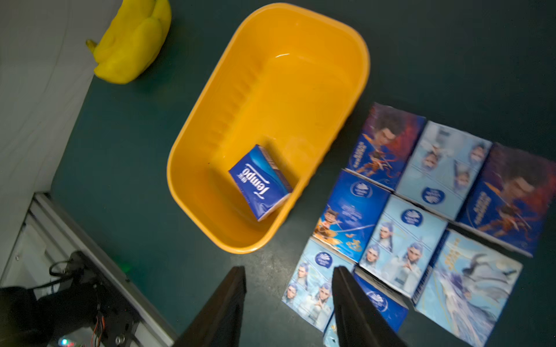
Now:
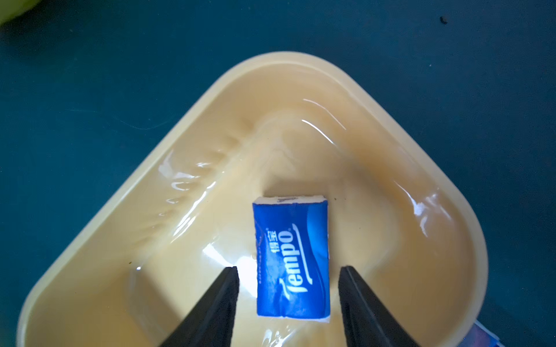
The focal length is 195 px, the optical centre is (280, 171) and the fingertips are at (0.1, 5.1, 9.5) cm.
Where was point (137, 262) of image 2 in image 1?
[212, 163]
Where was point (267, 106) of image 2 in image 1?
[266, 50]
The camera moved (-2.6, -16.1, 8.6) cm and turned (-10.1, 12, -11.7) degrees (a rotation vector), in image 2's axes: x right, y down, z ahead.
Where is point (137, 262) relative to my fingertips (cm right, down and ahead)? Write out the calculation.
In image 1: (212, 163)
Lens distortion: small
Without the rotation = (212, 163) rotated by (10.1, -12, 11.7) degrees = (166, 105)
Shift in y = 105 − 262 = -157 px
Pixels from centre = 105 − 171 = -66 px
Depth = (focal length × move down − pixels from centre × move ahead) ÷ shift = (195 × (-16.1) − (-66) × 8.6) ÷ (-157) = (-3139.5 − (-567.6)) ÷ (-157) = -2571.9 ÷ (-157) = 16.4 cm
Right of the camera ≈ -12.0 cm
Down from the camera ≈ 7.2 cm
Offset = (right, down, depth) − fingertips = (-12.0, 7.2, 16.4) − (0.1, 5.1, 9.5) = (-12.1, 2.1, 6.9) cm
Between the fingers? no
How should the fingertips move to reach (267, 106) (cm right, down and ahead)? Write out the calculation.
In image 1: (266, 50)
Lens distortion: small, but non-square pixels can throw off triangulation
Depth ≈ 14.7 cm
Right of the camera ≈ -1.0 cm
Down from the camera ≈ -4.6 cm
Offset = (right, down, depth) − fingertips = (-1.0, -4.6, 14.7) − (0.1, 5.1, 9.5) = (-1.1, -9.7, 5.2) cm
Between the fingers? no
